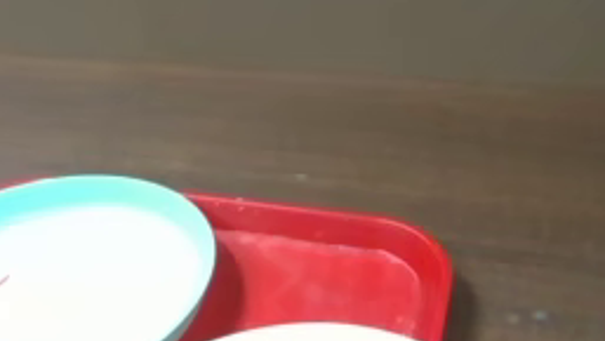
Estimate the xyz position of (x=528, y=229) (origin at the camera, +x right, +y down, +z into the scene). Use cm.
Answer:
(12.9, 3.3, 44.3)

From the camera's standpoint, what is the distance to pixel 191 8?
2.138ft

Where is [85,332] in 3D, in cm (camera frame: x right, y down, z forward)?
(-10.5, 7.8, 38.2)

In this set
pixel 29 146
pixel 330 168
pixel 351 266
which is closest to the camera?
pixel 351 266

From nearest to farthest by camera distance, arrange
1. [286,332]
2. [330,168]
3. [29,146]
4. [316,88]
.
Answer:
1. [286,332]
2. [330,168]
3. [29,146]
4. [316,88]

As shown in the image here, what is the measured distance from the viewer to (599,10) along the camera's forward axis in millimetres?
559

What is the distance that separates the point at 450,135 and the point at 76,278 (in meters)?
0.27

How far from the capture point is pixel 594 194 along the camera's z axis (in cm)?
47.0

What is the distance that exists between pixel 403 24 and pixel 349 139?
0.400 ft

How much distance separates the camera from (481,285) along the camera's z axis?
405 millimetres

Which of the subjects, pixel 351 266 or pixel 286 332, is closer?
pixel 286 332

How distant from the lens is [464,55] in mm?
607

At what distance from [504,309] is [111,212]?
0.760 feet

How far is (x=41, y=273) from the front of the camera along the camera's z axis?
426 mm

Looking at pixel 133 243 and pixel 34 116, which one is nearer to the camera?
pixel 133 243

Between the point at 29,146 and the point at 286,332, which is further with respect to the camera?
the point at 29,146

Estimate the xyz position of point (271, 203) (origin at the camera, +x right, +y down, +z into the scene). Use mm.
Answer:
(-18, 18, 453)

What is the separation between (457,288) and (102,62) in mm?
435

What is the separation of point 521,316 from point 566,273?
0.04 metres

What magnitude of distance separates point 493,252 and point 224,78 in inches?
12.34

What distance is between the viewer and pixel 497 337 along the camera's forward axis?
37.2cm

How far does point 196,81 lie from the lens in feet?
2.16

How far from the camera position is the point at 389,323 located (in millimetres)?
381
